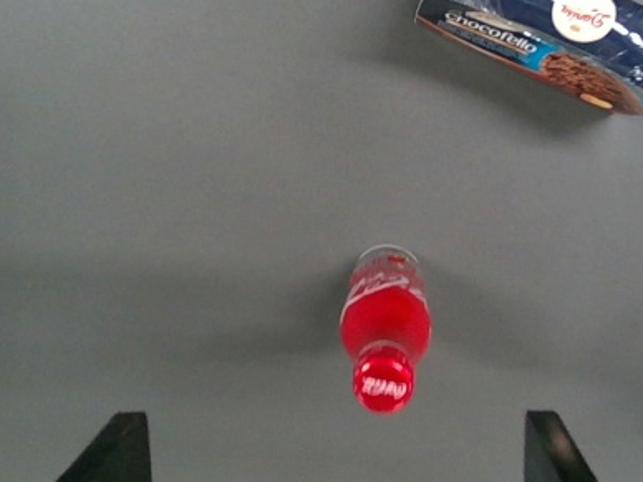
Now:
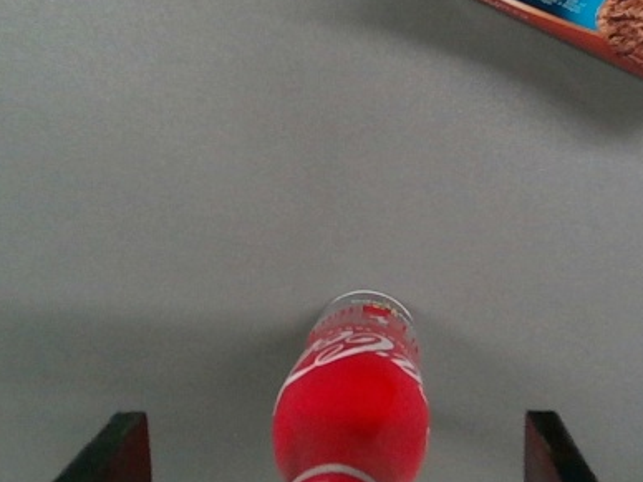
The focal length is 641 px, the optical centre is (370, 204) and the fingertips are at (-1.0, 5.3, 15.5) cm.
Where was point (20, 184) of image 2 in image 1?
[144, 175]
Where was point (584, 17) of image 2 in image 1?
[531, 65]
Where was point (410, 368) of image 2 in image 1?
[419, 295]
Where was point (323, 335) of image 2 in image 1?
[365, 275]
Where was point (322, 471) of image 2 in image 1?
[376, 344]
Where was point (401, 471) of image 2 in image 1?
[417, 349]
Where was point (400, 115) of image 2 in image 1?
[409, 124]
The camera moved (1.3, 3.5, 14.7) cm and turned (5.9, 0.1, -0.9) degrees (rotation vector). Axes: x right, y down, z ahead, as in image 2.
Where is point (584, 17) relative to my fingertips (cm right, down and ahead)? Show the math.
Same point in image 1: (531, 65)
Lens distortion: small
Without the rotation = (531, 65) rotated by (-5.9, -0.1, 0.9) degrees = (529, 135)
Shift in y = 135 - 17 = 118 px
Pixels from centre = 135 - 204 = -69 px
Depth = (focal length * move down - pixels from centre * move ahead) / shift = (641 * 3.5 - (-69) * 14.7) / 118 = (2243.5 - (-1014.3)) / 118 = 3257.8 / 118 = 27.6 cm
Right of the camera = (x - centre x) * depth / focal length = (584 - 370) * 27.6 / 641 = 9.2 cm
Down from the camera = (y - centre y) * depth / focal length = (17 - 204) * 27.6 / 641 = -8.1 cm
Offset = (right, down, depth) - fingertips = (9.2, -8.1, 27.6) - (-1.0, 5.3, 15.5) = (10.2, -13.4, 12.1) cm
Would closing now pinch that exact spot? no
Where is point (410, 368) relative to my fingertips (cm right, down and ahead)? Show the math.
Same point in image 1: (419, 295)
Lens distortion: small
Without the rotation = (419, 295) rotated by (-5.9, -0.1, 0.9) degrees = (417, 364)
Shift in x = 417 - 410 = 7 px, too small to triangulate
Depth ~ 22.5 cm
Right of the camera = (x - centre x) * depth / focal length = (410 - 370) * 22.5 / 641 = 1.4 cm
Down from the camera = (y - centre y) * depth / focal length = (368 - 204) * 22.5 / 641 = 5.8 cm
Offset = (right, down, depth) - fingertips = (1.4, 5.8, 22.5) - (-1.0, 5.3, 15.5) = (2.4, 0.5, 7.0) cm
Would closing now pinch that exact spot? no
